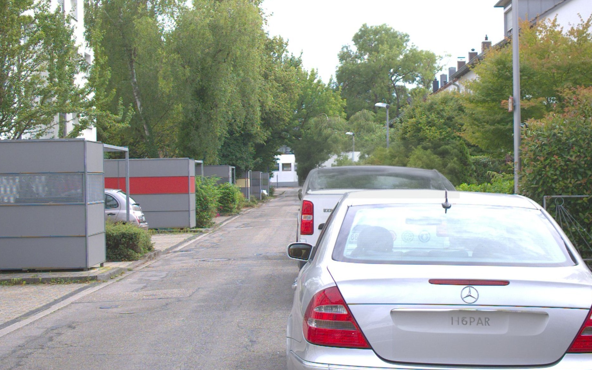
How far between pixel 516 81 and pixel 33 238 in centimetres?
871

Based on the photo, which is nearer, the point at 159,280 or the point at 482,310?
the point at 482,310

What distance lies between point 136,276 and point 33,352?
8.51 m

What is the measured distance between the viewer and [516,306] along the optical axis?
5.22 metres

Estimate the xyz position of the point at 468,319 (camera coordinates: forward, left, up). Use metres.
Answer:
(5.21, -0.82, -0.63)

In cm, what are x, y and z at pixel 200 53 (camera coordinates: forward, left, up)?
(4796, 418, 569)

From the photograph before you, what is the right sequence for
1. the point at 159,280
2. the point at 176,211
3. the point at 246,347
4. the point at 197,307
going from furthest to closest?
the point at 176,211
the point at 159,280
the point at 197,307
the point at 246,347

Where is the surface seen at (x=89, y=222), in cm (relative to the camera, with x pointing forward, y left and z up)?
(1893, 355, -64)

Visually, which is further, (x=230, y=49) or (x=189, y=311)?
(x=230, y=49)

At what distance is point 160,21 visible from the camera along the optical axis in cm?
4740

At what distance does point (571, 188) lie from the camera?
14645 mm

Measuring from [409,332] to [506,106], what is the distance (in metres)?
14.3

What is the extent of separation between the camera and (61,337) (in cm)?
1128

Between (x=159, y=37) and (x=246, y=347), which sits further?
(x=159, y=37)

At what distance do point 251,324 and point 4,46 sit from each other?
14.3 metres

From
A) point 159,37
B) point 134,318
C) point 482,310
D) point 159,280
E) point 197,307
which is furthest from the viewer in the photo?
point 159,37

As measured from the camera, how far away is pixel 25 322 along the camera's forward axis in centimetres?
1271

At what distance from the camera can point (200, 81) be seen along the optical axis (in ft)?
160

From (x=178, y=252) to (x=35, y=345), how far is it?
14.9 meters

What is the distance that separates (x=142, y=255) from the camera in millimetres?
22325

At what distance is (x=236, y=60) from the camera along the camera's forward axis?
164 ft

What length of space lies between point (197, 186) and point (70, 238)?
1612 cm

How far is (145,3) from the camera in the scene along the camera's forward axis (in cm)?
5208
